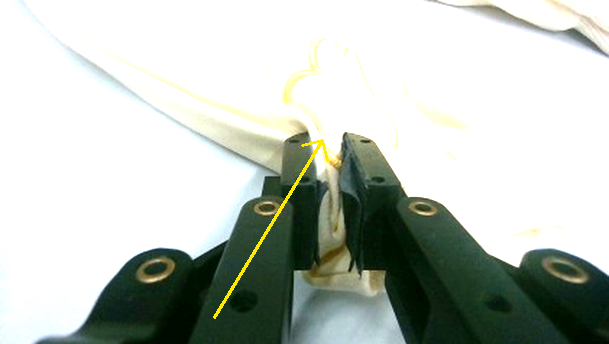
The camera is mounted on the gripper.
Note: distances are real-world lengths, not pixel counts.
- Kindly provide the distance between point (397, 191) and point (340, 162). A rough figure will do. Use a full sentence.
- The real-world distance between point (397, 191) and point (340, 162) is approximately 0.03 m.
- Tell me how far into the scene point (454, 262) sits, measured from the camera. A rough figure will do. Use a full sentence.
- As far as I can tell, point (454, 262) is 0.06 m from the camera.
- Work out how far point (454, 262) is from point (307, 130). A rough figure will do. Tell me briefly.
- The 3D distance between point (454, 262) and point (307, 130) comes to 0.06 m.
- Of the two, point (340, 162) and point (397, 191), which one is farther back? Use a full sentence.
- Of point (340, 162) and point (397, 191), the more remote from the camera is point (340, 162).
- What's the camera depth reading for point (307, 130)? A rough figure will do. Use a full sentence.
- Relative to the camera, point (307, 130) sits at a depth of 0.10 m.
